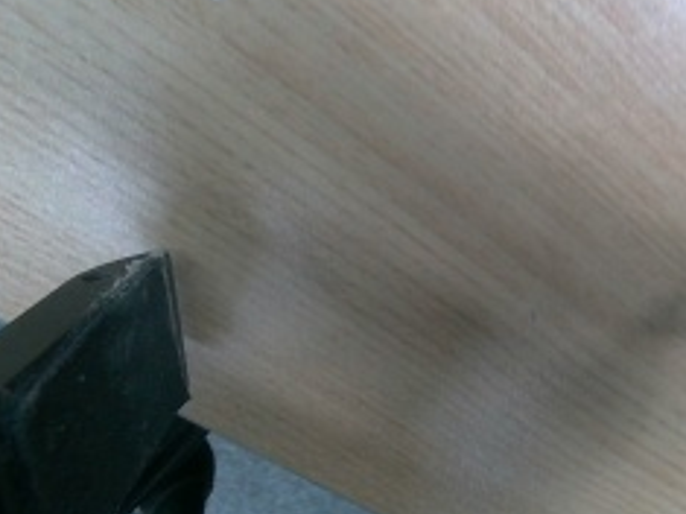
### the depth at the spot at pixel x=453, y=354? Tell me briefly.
Seen from the camera, the spot at pixel x=453, y=354 lies at a depth of 3.9 inches.

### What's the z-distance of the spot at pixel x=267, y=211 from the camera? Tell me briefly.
The distance between the lens and the spot at pixel x=267, y=211 is 3.6 inches.

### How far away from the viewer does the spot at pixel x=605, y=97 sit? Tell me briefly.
The spot at pixel x=605, y=97 sits 3.1 inches from the camera.

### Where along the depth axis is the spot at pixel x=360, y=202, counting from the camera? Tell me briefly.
In camera coordinates, the spot at pixel x=360, y=202 has a depth of 3.5 inches.

